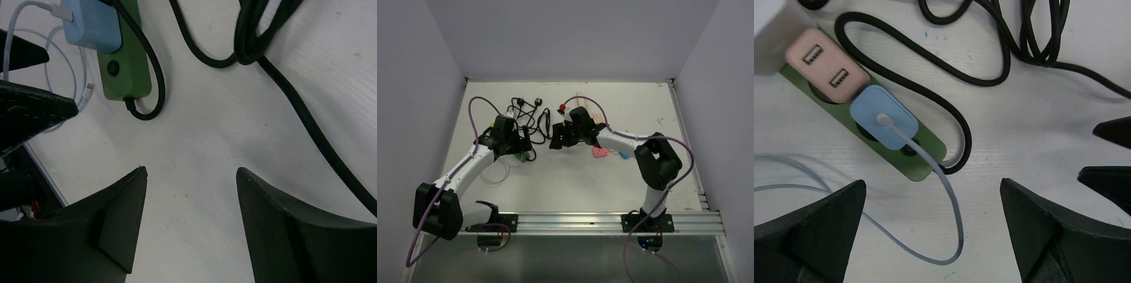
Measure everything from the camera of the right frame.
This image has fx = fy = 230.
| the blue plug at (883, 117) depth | 14 cm |
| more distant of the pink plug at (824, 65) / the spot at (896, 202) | the spot at (896, 202) |
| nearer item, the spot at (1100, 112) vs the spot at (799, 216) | the spot at (799, 216) |
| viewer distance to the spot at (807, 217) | 9 cm |
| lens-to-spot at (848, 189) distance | 12 cm |
